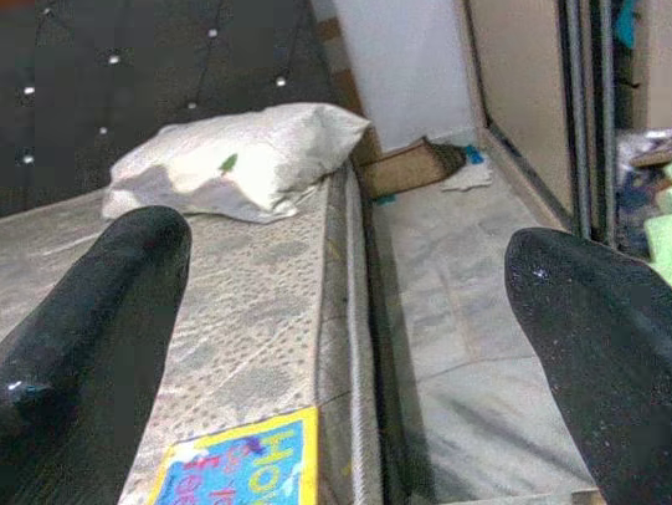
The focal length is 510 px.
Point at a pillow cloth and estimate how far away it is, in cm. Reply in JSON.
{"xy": [247, 166], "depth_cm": 103.0}
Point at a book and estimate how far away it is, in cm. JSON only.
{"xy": [261, 462], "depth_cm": 53.2}
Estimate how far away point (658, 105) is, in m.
0.97
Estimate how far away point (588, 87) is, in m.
0.92
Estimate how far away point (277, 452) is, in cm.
53.8
